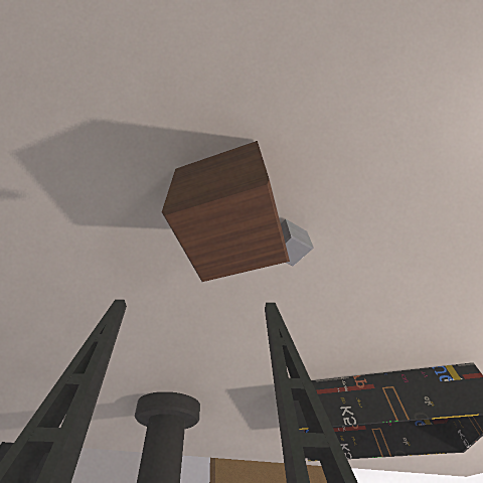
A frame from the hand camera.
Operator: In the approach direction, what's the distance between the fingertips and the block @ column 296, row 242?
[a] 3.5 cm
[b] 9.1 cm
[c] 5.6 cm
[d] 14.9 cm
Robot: [c] 5.6 cm
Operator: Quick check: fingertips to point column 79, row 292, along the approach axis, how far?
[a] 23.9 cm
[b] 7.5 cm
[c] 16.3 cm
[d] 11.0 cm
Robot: [b] 7.5 cm
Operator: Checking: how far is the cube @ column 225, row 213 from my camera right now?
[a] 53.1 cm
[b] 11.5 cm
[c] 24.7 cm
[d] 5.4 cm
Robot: [b] 11.5 cm
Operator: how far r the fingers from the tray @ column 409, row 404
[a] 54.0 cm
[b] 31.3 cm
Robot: [b] 31.3 cm
